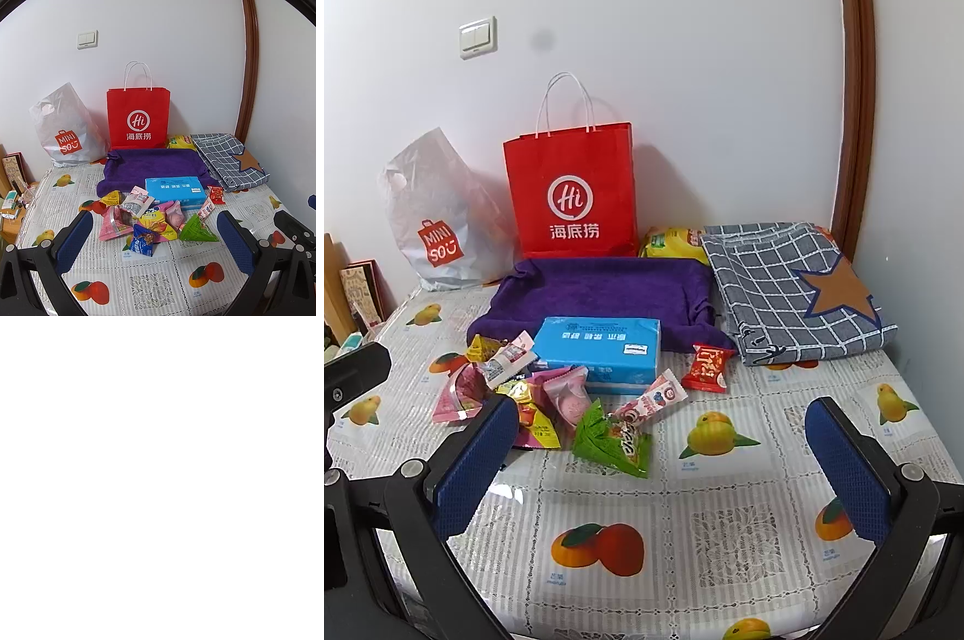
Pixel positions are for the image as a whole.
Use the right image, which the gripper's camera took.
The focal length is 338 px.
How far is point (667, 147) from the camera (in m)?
0.636
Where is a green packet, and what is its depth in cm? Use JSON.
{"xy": [610, 443], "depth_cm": 29.0}
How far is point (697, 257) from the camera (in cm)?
63.2
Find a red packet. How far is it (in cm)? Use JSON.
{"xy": [708, 369], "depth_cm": 40.1}
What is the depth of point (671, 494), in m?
0.282
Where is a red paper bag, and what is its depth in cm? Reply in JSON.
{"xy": [571, 191], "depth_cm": 55.8}
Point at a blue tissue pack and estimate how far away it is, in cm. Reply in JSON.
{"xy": [601, 350], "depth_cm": 37.8}
